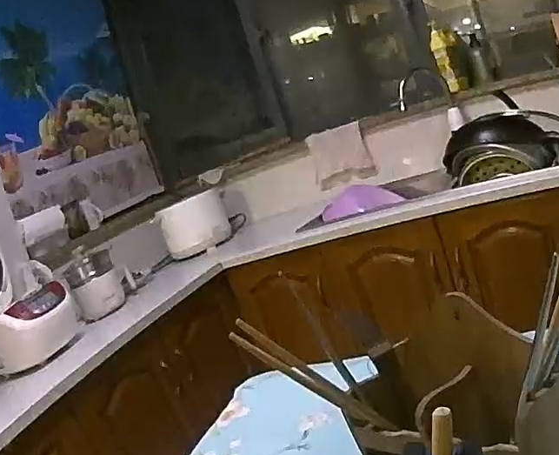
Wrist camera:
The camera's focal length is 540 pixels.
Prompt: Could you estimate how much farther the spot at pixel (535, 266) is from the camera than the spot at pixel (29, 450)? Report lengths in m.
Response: approximately 0.25m

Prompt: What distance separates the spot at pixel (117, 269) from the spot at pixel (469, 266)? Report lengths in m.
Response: approximately 1.06m

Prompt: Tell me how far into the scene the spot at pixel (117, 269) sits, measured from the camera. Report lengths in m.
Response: approximately 1.65m

